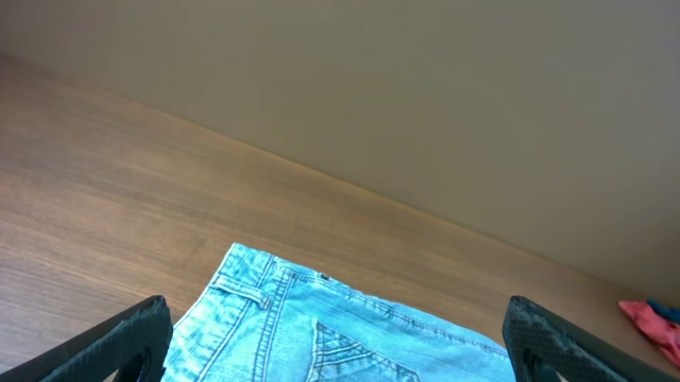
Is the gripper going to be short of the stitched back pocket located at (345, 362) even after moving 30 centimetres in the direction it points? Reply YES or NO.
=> NO
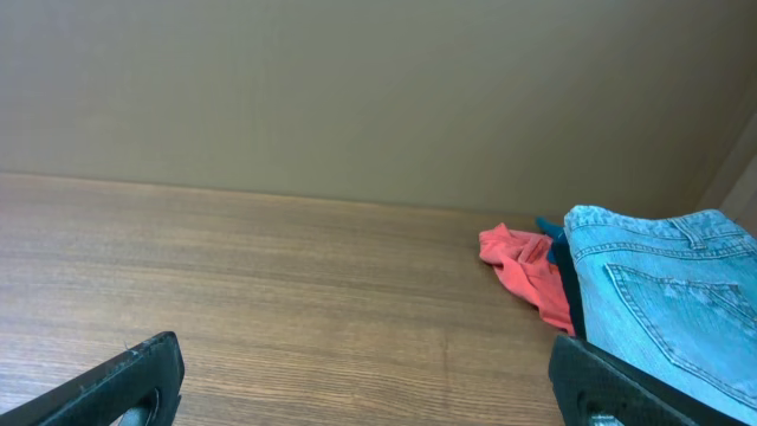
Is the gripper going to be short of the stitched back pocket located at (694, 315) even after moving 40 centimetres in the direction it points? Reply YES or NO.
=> NO
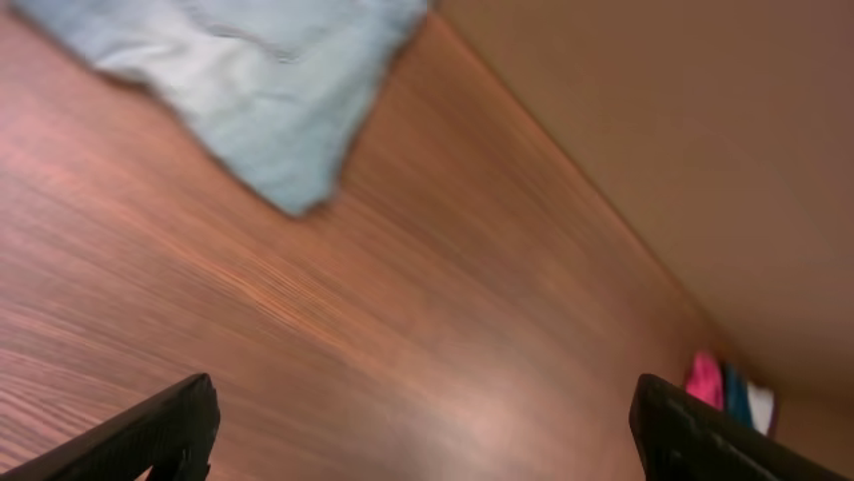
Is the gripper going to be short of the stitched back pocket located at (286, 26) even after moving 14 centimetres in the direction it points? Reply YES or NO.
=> YES
